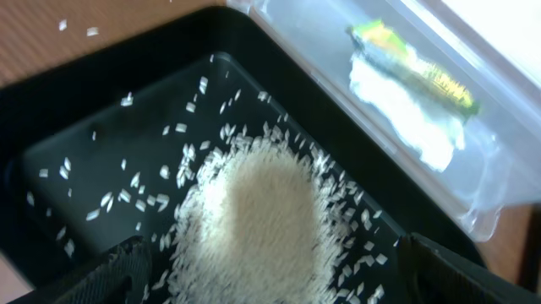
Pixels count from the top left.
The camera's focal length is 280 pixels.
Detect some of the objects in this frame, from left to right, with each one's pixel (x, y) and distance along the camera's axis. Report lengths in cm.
1. black plastic tray: [72, 134], 16.8 cm
2. white rice pile: [255, 226], 18.1 cm
3. clear plastic container: [474, 166], 27.6 cm

